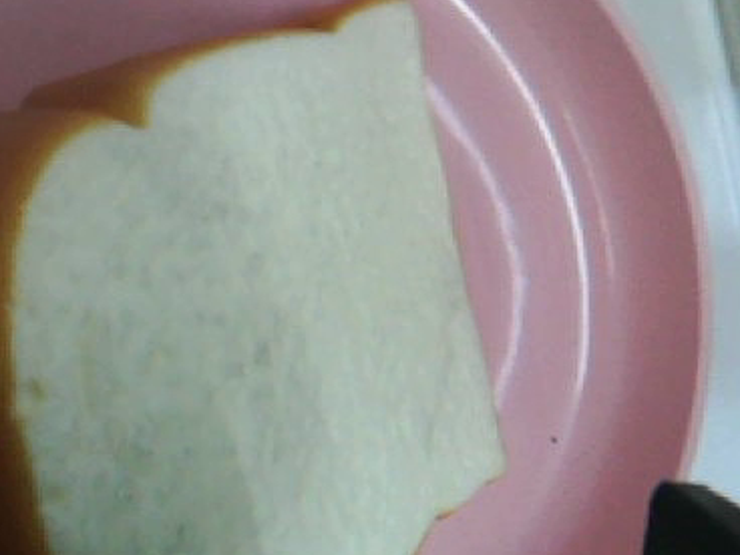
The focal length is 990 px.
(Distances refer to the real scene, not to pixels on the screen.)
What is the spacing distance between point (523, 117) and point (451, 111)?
0.02 metres

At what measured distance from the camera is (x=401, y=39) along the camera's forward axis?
0.19 meters

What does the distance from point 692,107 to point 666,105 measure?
0.180 ft

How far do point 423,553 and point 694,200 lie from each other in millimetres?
103

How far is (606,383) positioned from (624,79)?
2.84 inches

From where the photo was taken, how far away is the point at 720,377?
0.932 feet

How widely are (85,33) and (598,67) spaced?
0.355ft

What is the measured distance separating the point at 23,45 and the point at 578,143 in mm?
123

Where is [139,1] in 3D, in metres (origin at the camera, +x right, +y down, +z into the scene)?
(-0.046, -0.055, 0.196)

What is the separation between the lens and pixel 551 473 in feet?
0.81

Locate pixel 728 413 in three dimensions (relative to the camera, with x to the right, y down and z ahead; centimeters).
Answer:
(9.9, 3.8, 28.6)

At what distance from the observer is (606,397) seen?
0.24 meters

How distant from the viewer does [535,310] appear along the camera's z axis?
242mm

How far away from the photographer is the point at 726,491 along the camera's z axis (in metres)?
0.29

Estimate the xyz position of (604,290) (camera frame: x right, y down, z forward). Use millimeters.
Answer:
(55, 3, 242)

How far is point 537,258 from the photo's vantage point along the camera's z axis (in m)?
0.24

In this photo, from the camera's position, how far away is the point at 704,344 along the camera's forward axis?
23.3 cm

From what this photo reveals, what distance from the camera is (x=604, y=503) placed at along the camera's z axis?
24.2cm
